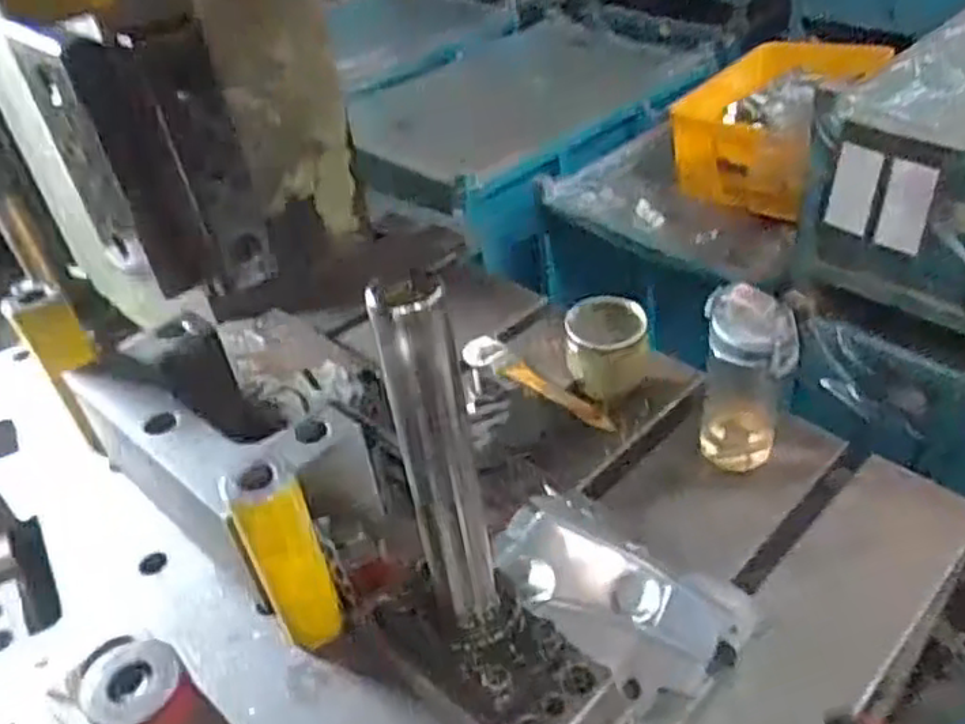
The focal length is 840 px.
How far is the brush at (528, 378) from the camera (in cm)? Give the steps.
Edge pixels: (461, 351), (615, 426)
True span across the line of sight: about 17.2 cm
Span in the image = sqrt((615 - 461)^2 + (426 - 351)^2) = 171 px
Depth = focal length * true span / span in the image = 840 * 17.2 / 171 = 84.5 cm
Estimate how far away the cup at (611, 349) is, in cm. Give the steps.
Edge pixels: (606, 295), (606, 404)
True span across the line of sight: about 11.0 cm
Span in the image = 404 - 295 = 109 px
Depth = focal length * true span / span in the image = 840 * 11.0 / 109 = 84.8 cm
